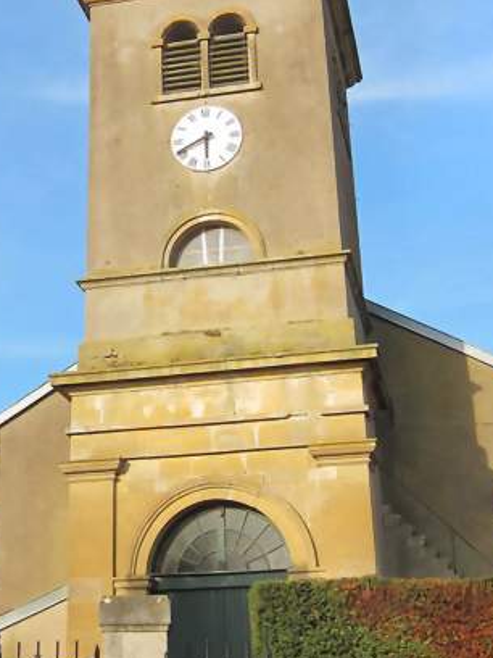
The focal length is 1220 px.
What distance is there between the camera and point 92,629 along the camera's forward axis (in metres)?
16.3

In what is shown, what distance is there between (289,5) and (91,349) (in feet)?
21.4

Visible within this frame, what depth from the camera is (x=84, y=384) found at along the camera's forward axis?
17.6 m

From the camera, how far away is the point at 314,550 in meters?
16.3

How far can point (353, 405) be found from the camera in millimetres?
16788

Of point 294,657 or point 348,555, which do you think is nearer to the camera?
point 294,657

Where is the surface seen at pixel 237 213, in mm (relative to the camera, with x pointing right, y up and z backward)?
(-136, 1764, -18624)

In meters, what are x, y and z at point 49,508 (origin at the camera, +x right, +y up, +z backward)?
(-3.41, -3.09, -21.17)

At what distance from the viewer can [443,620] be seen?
11.2m

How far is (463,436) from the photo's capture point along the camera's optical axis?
2120 cm

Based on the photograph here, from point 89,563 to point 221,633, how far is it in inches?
79.3

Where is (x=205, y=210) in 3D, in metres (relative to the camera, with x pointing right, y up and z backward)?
(-0.63, 1.83, -18.73)

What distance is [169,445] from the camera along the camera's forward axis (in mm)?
17263

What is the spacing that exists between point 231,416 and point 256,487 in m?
1.05

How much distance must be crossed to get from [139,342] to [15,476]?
4.83 m

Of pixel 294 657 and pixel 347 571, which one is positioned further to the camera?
pixel 347 571

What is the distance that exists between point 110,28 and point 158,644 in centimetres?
1231

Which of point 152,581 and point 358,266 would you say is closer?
point 152,581

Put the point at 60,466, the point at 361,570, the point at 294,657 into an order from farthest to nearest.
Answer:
the point at 60,466, the point at 361,570, the point at 294,657

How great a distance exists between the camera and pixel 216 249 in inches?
735

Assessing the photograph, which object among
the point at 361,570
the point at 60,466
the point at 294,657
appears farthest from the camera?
the point at 60,466

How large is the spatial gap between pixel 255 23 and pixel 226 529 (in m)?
8.17

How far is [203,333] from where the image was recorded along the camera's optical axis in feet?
58.8
